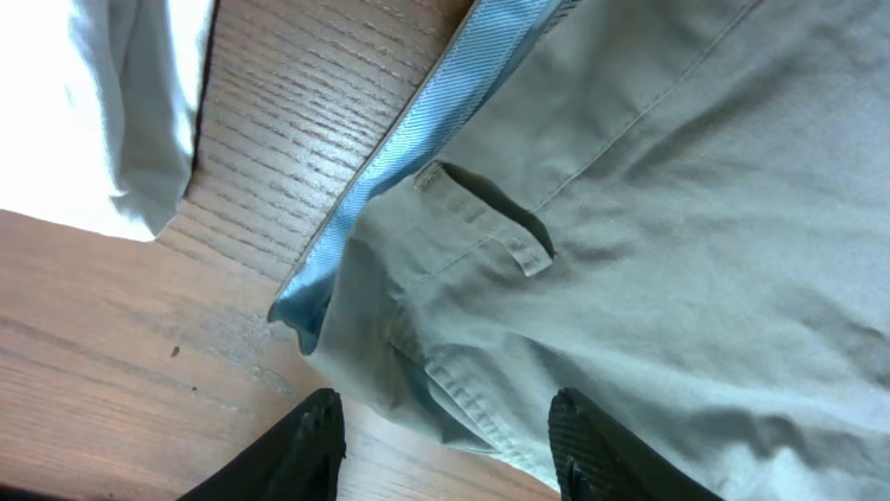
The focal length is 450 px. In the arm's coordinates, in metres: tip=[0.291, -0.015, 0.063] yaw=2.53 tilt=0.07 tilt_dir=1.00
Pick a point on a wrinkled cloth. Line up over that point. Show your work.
Wrinkled cloth: at (103, 57)
Spot straight below the gripper: (446, 239)
Error right in the picture: about -0.081 m
Error up in the picture: about 0.063 m
Picture right, in the arm's axes = (cos(yaw), sin(yaw)) = (cos(2.53), sin(2.53)) = (-0.819, 0.574)
Picture up, in the arm's axes = (-sin(yaw), cos(yaw)) = (-0.574, -0.819)
Move = error right * picture right + error up * picture up = -0.081 * (-0.819, 0.574) + 0.063 * (-0.574, -0.819) = (0.030, -0.098) m
Goal = tip + move = (0.291, -0.015) + (0.030, -0.098) = (0.321, -0.113) m
Distance to move = sqrt(0.030^2 + (-0.098)^2) = 0.102 m
Lined up to begin with (within 0.02 m)? 0.102 >= 0.02, so no
